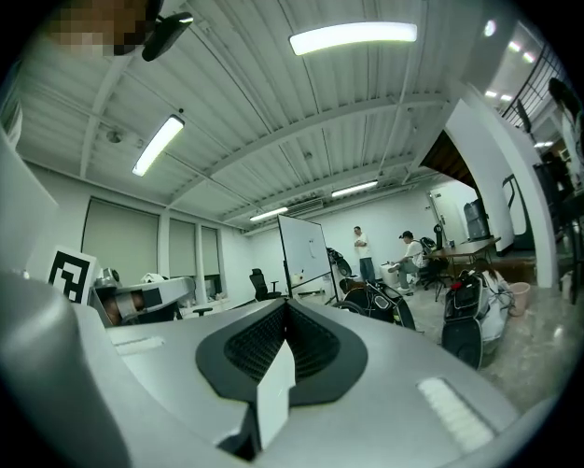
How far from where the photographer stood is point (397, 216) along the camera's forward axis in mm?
3658

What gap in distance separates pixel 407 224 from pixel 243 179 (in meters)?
4.570

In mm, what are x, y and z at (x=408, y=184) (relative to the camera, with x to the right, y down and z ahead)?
(3400, -1431, 3332)

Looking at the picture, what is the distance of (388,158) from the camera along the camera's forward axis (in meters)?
2.610

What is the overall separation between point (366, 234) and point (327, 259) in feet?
7.514

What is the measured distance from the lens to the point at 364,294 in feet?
4.449

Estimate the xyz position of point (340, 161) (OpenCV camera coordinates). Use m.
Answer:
(0.978, -1.473, 2.597)

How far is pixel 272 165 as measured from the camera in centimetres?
242.7

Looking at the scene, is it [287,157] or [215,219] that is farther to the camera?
[215,219]

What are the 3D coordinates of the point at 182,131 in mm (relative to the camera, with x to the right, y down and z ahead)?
(-1394, -1307, 1273)

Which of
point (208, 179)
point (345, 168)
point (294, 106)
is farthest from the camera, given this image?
point (345, 168)

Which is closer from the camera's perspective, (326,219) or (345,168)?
(345,168)

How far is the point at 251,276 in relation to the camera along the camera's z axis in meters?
3.307

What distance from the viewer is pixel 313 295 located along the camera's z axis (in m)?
3.921

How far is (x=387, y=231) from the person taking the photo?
372.2cm

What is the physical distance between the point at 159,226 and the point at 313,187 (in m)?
3.571

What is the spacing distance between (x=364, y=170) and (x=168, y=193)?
14.086ft

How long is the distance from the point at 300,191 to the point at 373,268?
9.478ft

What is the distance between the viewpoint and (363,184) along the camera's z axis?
3.017 metres

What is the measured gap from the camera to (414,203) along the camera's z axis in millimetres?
3475

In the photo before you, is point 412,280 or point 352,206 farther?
point 352,206

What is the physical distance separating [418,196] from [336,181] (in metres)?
2.927

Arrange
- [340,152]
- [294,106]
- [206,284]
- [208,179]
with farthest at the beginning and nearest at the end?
[206,284] → [340,152] → [208,179] → [294,106]
